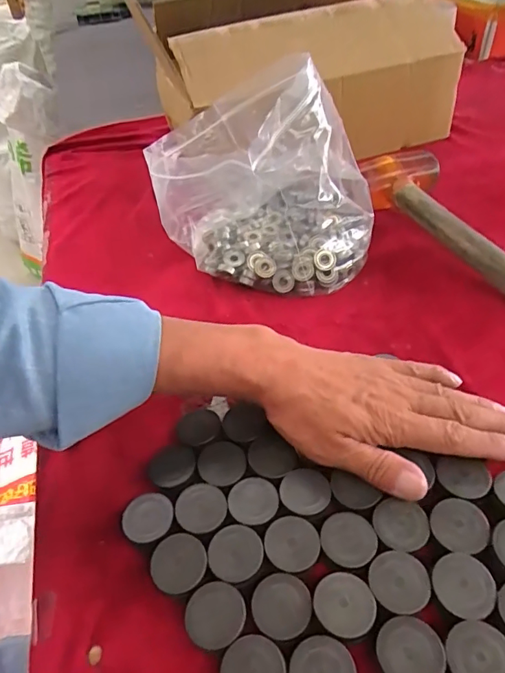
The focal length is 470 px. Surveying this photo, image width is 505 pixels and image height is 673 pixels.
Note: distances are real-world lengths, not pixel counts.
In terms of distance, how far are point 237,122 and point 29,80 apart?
1.08 meters

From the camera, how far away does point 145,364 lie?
305 millimetres

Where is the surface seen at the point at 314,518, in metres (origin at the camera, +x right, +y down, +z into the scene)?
(0.038, 0.113, 0.294)

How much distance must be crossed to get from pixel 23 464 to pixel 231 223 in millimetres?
659

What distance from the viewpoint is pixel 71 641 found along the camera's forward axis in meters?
0.27

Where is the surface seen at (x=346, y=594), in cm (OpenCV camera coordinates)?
(5.2, 14.2, 26.2)

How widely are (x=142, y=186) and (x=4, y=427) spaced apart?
1.457ft

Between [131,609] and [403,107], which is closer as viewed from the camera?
[131,609]

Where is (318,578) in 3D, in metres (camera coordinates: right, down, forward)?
(0.037, 0.137, 0.270)

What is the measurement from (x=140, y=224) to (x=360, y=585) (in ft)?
1.57

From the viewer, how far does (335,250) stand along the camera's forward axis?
0.46 m

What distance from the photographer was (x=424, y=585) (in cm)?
26.2

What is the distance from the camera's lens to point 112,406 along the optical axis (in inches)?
12.40

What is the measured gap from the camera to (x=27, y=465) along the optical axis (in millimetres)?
876

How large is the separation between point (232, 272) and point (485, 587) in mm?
326

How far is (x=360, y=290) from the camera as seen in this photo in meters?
0.47

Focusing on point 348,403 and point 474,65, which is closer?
point 348,403

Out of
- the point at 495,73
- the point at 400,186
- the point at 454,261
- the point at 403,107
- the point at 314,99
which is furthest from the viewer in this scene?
the point at 495,73

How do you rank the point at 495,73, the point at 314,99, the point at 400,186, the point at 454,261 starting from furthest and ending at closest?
the point at 495,73, the point at 400,186, the point at 454,261, the point at 314,99

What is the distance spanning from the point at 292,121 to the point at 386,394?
0.23m

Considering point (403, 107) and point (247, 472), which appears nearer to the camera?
point (247, 472)

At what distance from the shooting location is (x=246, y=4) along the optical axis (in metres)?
0.68

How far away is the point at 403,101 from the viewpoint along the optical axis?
0.64 meters
